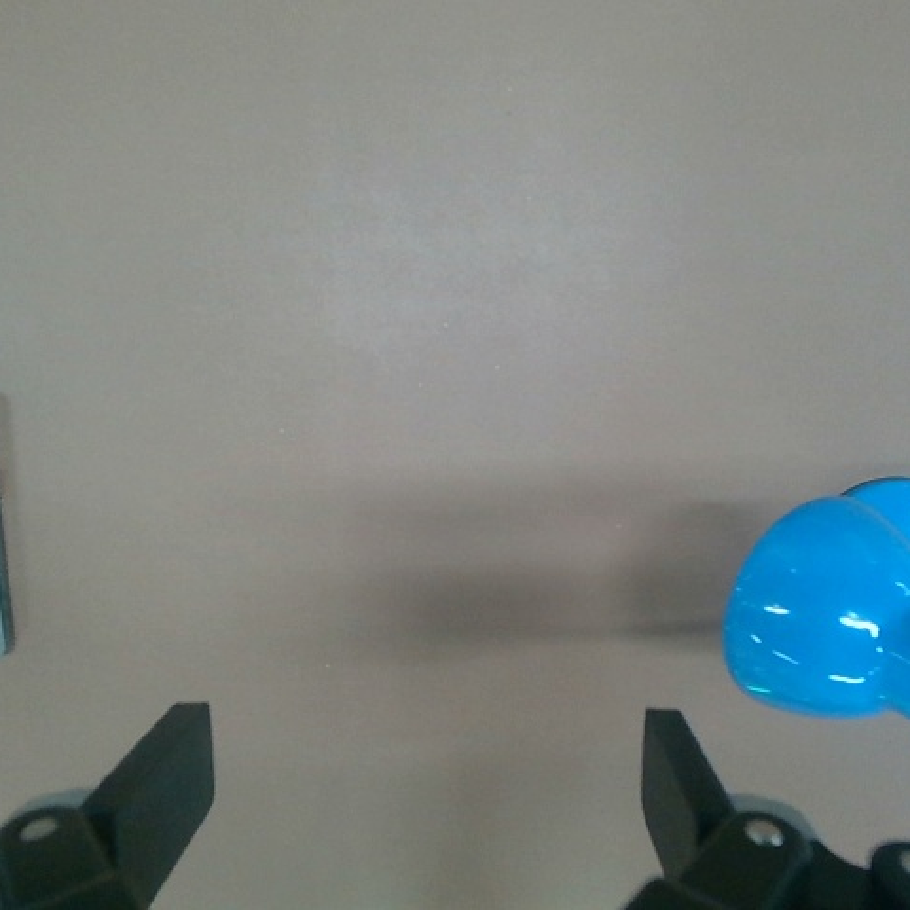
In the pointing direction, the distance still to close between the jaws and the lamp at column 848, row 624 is 0.164 metres.
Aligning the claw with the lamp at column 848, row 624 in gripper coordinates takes 0.178 metres right and 0.036 metres down.
